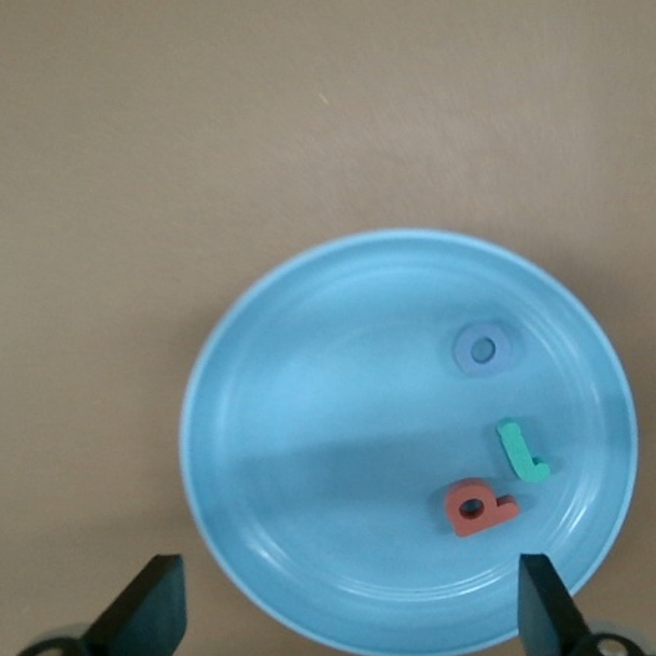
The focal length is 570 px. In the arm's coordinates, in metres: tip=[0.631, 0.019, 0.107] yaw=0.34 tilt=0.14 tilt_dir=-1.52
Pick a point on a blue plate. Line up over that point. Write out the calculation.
Blue plate: pixel (353, 388)
Spot straight below the gripper: (375, 435)
Offset right in the image: about -0.010 m
Offset up in the image: about 0.023 m
Image right, in the arm's axes = (cos(yaw), sin(yaw)) = (cos(0.34), sin(0.34)) = (0.943, 0.333)
Image up, in the arm's axes = (-sin(yaw), cos(yaw)) = (-0.333, 0.943)
Move = offset right * image right + offset up * image up = -0.010 * (0.943, 0.333) + 0.023 * (-0.333, 0.943) = (-0.017, 0.018) m
New position = tip + move = (0.631, 0.019) + (-0.017, 0.018) = (0.614, 0.037) m
Length of the move = sqrt((-0.017)^2 + 0.018^2) = 0.025 m
Lined up to begin with (within 0.02 m)? 0.025 >= 0.02, so no
